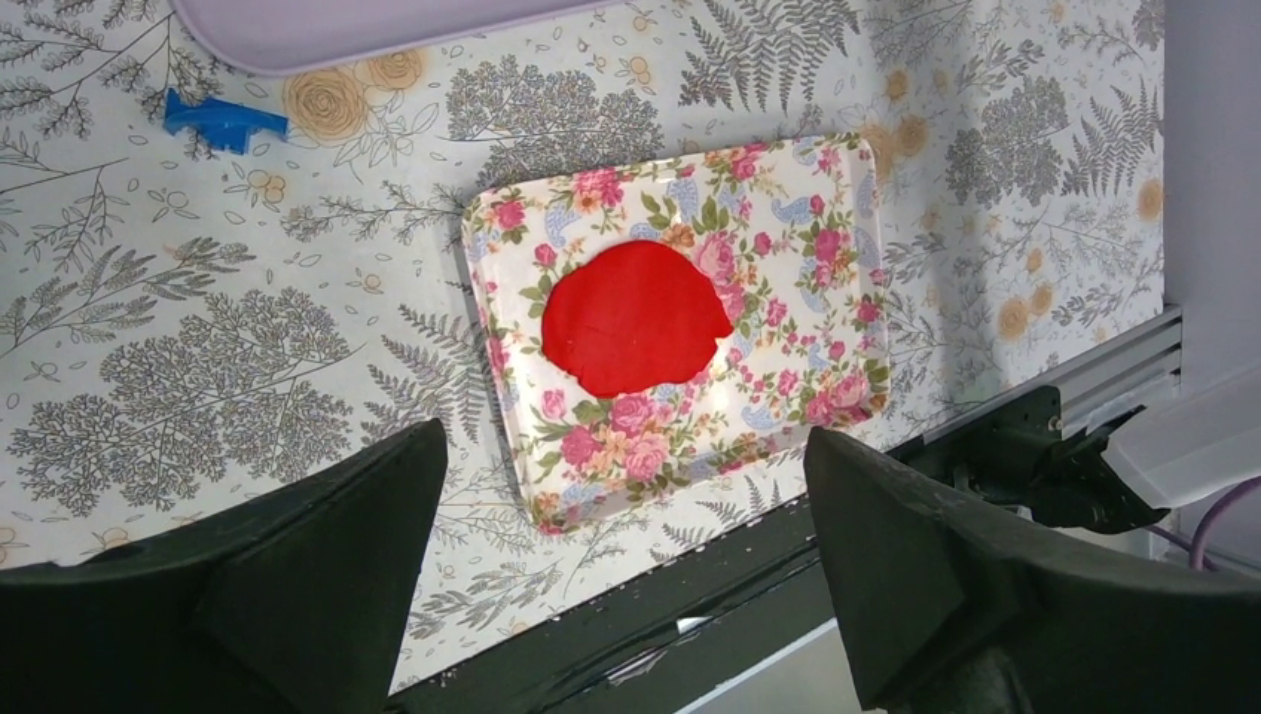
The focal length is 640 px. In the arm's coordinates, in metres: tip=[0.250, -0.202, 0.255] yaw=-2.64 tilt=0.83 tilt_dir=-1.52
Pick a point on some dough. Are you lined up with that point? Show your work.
Dough: at (635, 317)
Spot straight below the gripper: (448, 340)
Error right in the image ≈ 0.115 m
Error up in the image ≈ 0.010 m
Image right, in the arm's axes = (cos(yaw), sin(yaw)) = (cos(-2.64), sin(-2.64)) = (-0.877, -0.481)
Image up, in the arm's axes = (-sin(yaw), cos(yaw)) = (0.481, -0.877)
Move = error right · image right + error up · image up = 0.115 · (-0.877, -0.481) + 0.010 · (0.481, -0.877) = (-0.096, -0.064) m
New position = tip + move = (0.250, -0.202) + (-0.096, -0.064) = (0.154, -0.266) m
Length of the move = √((-0.096)² + (-0.064)²) = 0.115 m
Lined up (within 0.02 m)? 0.115 ≥ 0.02, so no
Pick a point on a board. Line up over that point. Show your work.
Board: at (802, 252)
Spot straight below the gripper: (448, 340)
Error right in the image ≈ 0.246 m
Error up in the image ≈ 0.052 m
Image right, in the arm's axes = (cos(yaw), sin(yaw)) = (cos(-2.64), sin(-2.64)) = (-0.877, -0.481)
Image up, in the arm's axes = (-sin(yaw), cos(yaw)) = (0.481, -0.877)
Move = error right · image right + error up · image up = 0.246 · (-0.877, -0.481) + 0.052 · (0.481, -0.877) = (-0.191, -0.164) m
New position = tip + move = (0.250, -0.202) + (-0.191, -0.164) = (0.059, -0.366) m
Length of the move = √((-0.191)² + (-0.164)²) = 0.252 m
Lined up already (within 0.02 m)? 0.252 ≥ 0.02, so no
